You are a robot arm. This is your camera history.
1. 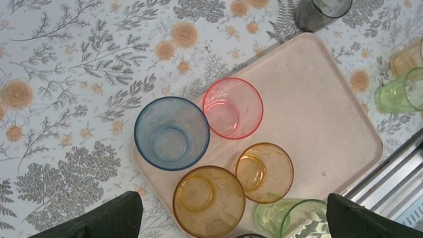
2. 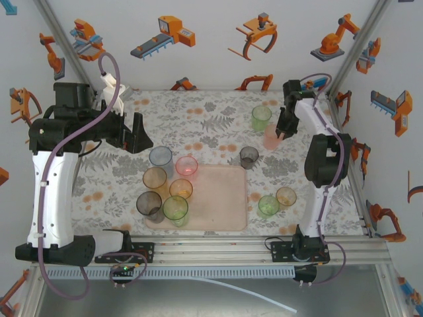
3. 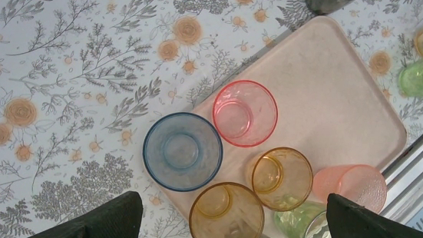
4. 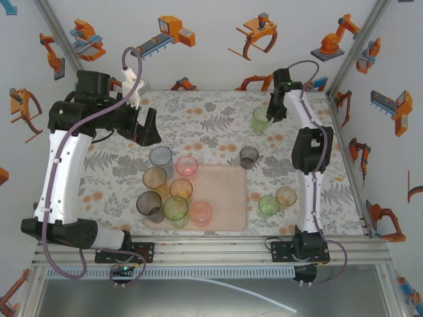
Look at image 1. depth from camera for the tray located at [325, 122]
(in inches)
~20.9 inches
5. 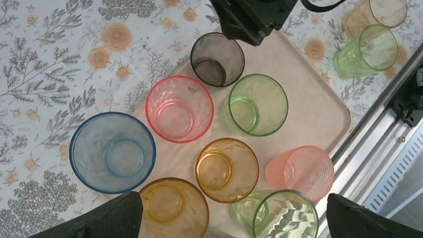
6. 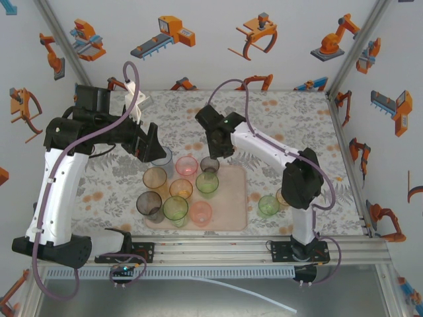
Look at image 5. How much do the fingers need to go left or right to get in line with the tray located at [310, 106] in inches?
5.2 inches to the right
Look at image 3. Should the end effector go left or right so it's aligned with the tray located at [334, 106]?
right
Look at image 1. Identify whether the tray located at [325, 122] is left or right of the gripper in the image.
right
